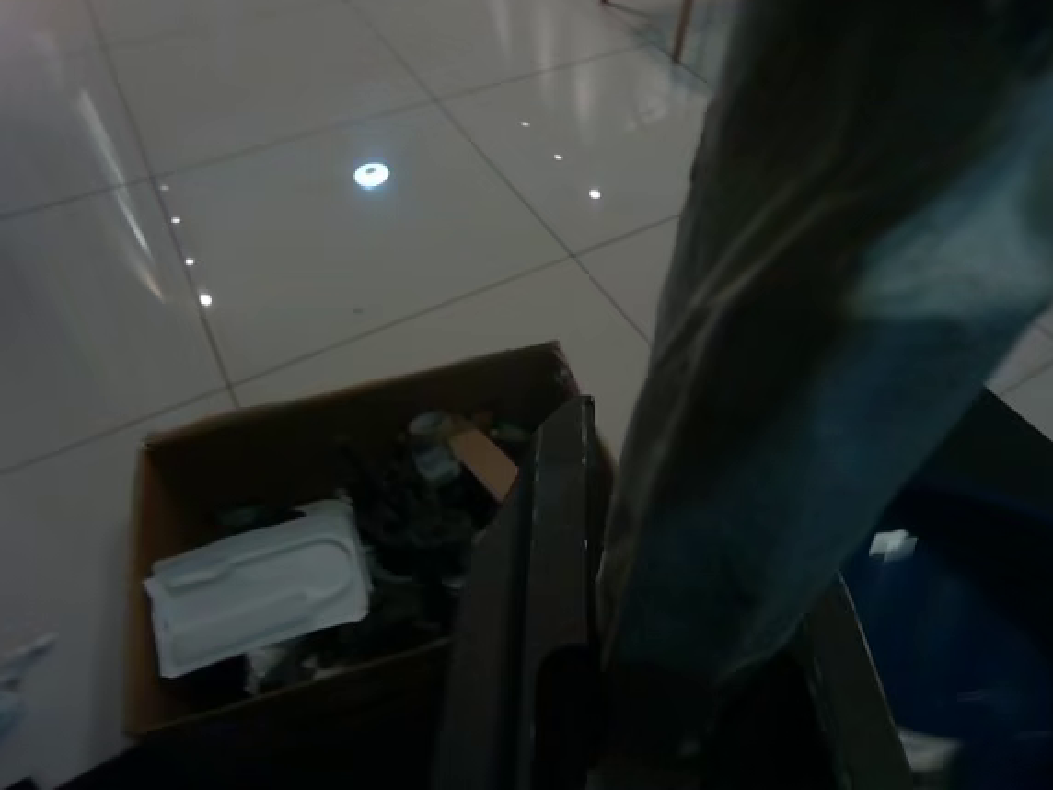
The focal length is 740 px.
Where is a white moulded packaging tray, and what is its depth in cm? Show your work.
Location: (260, 580)
Edges: (238, 534), (272, 643)
Span in the image = √((272 − 238)² + (643 − 534)²) = 114 px
Physical span ≈ 11.0 cm
Distance from the camera = focal length × physical span / span in the image = 740 × 11.0 / 114 = 71.4 cm
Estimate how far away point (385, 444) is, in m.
0.84
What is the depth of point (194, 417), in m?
0.97
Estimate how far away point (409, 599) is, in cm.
70.5
